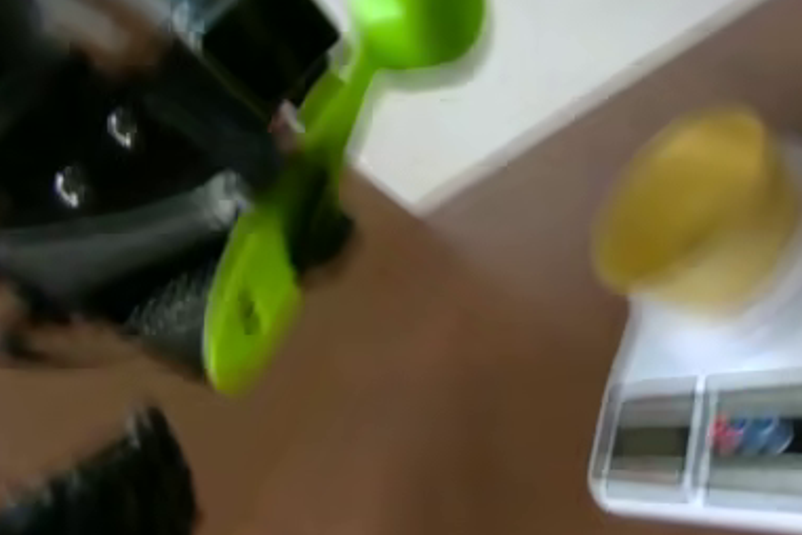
> If this photo were printed on thin paper and viewed from the front, which side would the bowl at (695, 207) be on, left or right? Format: JSON
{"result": "right"}
> If the image were rotated by two quarter turns, would the bowl at (695, 207) sit on the right or left? Format: JSON
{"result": "left"}
